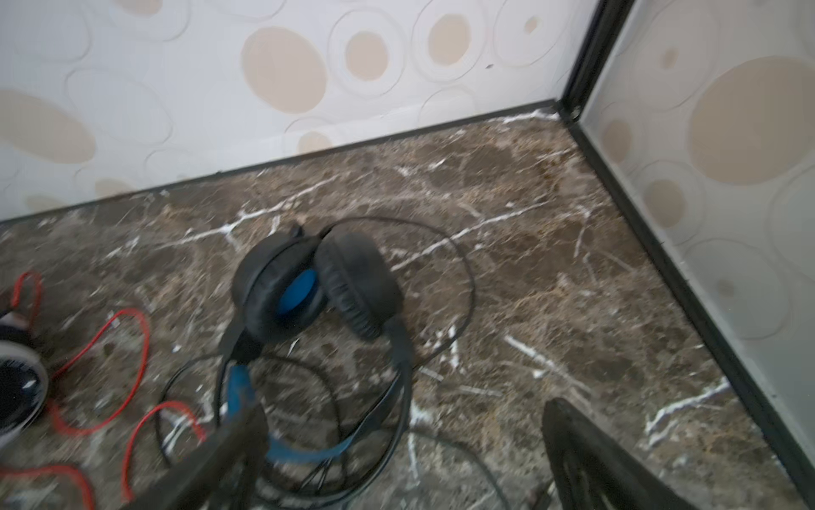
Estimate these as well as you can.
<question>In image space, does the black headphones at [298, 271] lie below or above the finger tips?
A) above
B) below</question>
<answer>A)</answer>
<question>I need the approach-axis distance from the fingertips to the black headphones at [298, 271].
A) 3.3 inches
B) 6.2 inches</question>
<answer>B)</answer>
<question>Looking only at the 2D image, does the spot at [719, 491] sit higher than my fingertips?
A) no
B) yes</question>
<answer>A)</answer>
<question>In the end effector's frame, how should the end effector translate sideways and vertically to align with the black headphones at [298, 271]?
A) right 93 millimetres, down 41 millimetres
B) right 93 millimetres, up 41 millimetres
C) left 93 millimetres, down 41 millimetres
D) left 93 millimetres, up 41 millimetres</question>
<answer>C)</answer>
